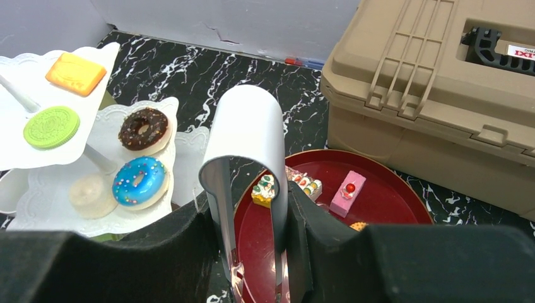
<question>which way does the blue donut at x=138, y=181 need to move to get to the pink pastry? left or right?</question>
<answer>right</answer>
<question>Someone wants to drag the pink pastry to the chocolate donut at x=138, y=138. Do they drag it right or left in the picture?</question>
<answer>left</answer>
<question>Is the chocolate donut at x=138, y=138 less than 20 cm wide?</question>
<answer>yes</answer>
<question>Looking at the frame, which way is the chocolate donut at x=138, y=138 from the pink pastry, up or down?</question>
<answer>up</answer>
